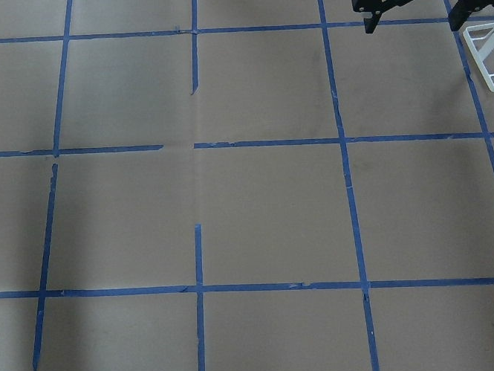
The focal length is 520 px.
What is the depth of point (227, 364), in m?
0.738
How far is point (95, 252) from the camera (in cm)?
81.9
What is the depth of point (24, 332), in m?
0.774
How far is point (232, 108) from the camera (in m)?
0.909
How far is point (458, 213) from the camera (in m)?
0.813
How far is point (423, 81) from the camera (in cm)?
91.0
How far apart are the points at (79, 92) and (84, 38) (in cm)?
11.8
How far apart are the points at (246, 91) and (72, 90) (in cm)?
31.5
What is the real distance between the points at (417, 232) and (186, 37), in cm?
52.5
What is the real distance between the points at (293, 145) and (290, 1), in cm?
30.5
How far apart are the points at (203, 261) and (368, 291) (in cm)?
25.0
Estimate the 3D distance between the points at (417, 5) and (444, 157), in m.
0.314
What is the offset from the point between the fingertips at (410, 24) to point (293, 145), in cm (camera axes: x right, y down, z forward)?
-6.5, 12.8, 30.2
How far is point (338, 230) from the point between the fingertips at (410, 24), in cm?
35.5
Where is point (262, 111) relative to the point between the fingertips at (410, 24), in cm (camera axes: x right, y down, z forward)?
-11.3, 6.9, 33.2
